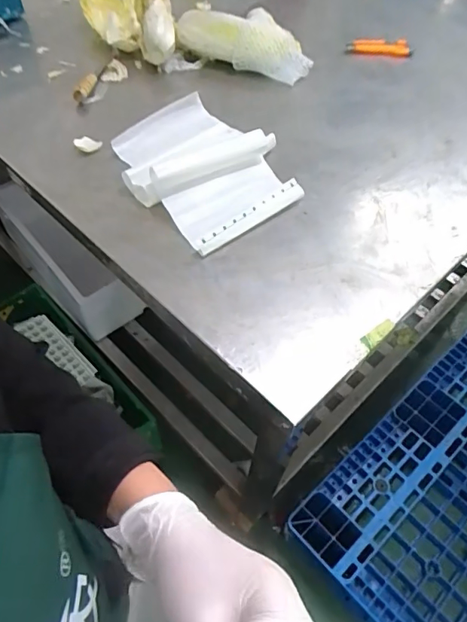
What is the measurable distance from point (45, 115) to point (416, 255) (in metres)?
0.811

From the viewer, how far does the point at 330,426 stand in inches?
49.14

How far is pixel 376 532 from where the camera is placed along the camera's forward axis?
1.140 metres

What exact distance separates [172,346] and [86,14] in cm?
87.8

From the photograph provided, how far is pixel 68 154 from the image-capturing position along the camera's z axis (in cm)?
91.3

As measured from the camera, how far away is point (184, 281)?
71.2 cm

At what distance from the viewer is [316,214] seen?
0.812 meters

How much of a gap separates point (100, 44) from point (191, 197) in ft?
2.075

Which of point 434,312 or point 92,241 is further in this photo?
point 434,312

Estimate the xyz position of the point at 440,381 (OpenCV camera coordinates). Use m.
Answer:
(0.592, 0.202, 1.385)

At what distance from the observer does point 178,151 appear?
2.662 feet

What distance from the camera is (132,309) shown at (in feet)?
4.211

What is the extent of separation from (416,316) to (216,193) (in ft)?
2.844

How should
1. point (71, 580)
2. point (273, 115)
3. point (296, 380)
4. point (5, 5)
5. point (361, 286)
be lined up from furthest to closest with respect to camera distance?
point (5, 5), point (273, 115), point (361, 286), point (296, 380), point (71, 580)

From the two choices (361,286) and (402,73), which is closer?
(361,286)

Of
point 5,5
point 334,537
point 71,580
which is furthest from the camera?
point 5,5

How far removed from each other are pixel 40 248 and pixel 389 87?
1.016 meters

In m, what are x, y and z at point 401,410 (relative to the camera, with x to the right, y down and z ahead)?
(0.458, 0.272, 1.322)

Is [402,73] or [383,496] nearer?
[402,73]

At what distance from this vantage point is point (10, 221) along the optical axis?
1.546 m

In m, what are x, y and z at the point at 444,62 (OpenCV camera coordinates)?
(0.459, -0.543, 1.058)

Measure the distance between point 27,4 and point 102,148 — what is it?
791 millimetres

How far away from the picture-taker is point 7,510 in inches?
9.25
